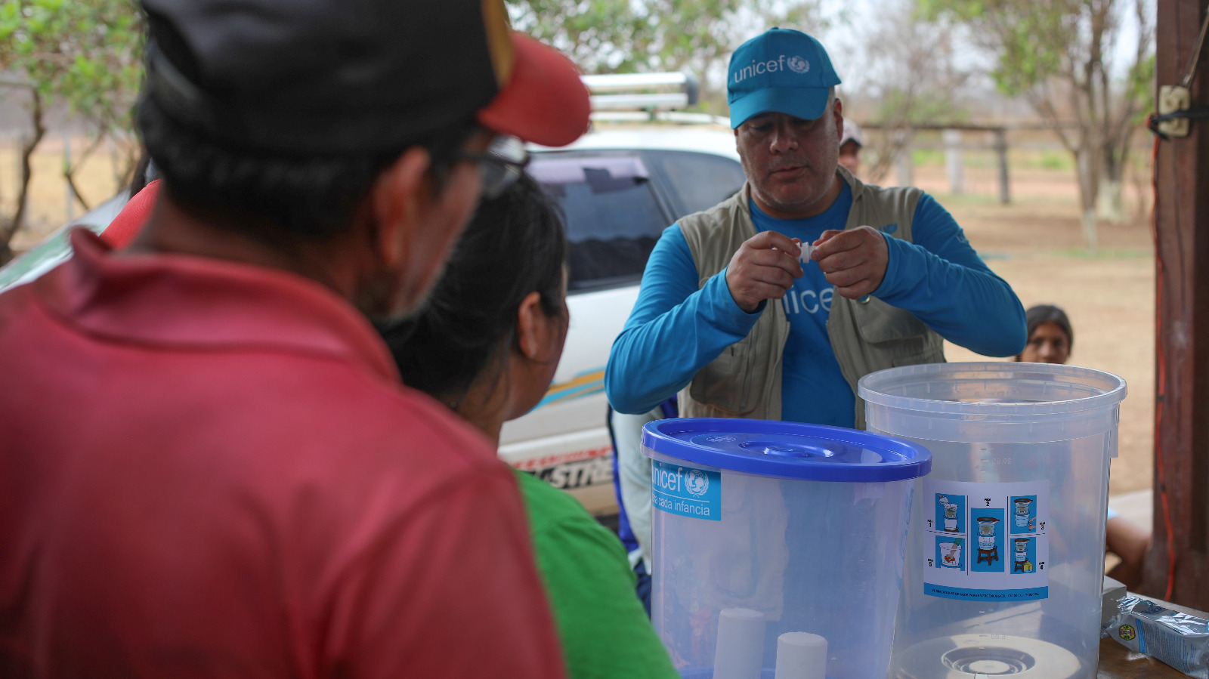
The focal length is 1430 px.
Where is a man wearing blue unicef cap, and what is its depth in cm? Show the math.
Location: (804, 263)
Opposite edges: (641, 412), (873, 187)
Apparent span = sqrt((873 - 641)**2 + (412 - 187)**2) = 323 px
Physical span ~ 49.0 cm
Depth = focal length * physical span / apparent span = 1430 * 49.0 / 323 = 216.9 cm
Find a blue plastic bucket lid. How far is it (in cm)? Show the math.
Location: (787, 449)
Opposite edges: (642, 434), (930, 463)
Apparent span = sqrt((930 - 642)**2 + (463 - 434)**2) = 289 px
Physical span ~ 34.2 cm
Depth = focal length * physical span / apparent span = 1430 * 34.2 / 289 = 169.2 cm
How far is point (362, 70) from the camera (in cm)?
112.9
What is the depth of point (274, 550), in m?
1.070
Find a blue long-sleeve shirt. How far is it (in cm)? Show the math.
Location: (808, 358)
Opposite edges: (612, 350), (1003, 282)
Apparent span = sqrt((1003 - 612)**2 + (350 - 282)**2) = 397 px
Physical span ~ 59.3 cm
Depth = focal length * physical span / apparent span = 1430 * 59.3 / 397 = 213.6 cm
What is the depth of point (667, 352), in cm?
208.4
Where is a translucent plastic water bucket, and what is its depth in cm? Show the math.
Location: (777, 546)
Opposite edges: (669, 421), (884, 677)
Apparent span = sqrt((884 - 669)**2 + (677 - 421)**2) = 334 px
Physical span ~ 37.9 cm
Depth = focal length * physical span / apparent span = 1430 * 37.9 / 334 = 162.3 cm
